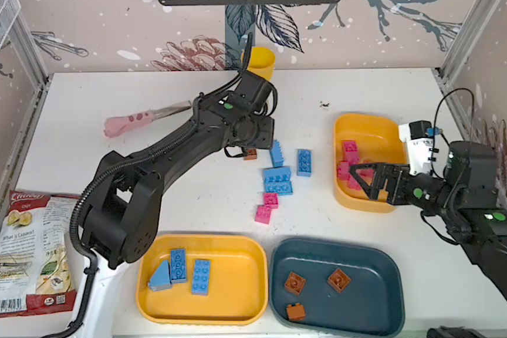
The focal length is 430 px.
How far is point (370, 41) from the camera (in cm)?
123.4
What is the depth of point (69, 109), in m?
1.18
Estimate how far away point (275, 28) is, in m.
1.19
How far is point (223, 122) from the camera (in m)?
0.68
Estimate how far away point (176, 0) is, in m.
0.94
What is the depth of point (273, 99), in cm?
80.2
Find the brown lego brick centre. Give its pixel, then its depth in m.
(338, 279), 0.845 m
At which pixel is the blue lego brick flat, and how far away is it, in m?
(201, 271), 0.861 m
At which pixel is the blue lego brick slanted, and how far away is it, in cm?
(161, 279), 83.8 cm
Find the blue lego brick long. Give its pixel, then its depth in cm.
(178, 272), 85.2 cm
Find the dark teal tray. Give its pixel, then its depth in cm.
(372, 304), 81.9 cm
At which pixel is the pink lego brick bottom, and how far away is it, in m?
(262, 215), 0.943 m
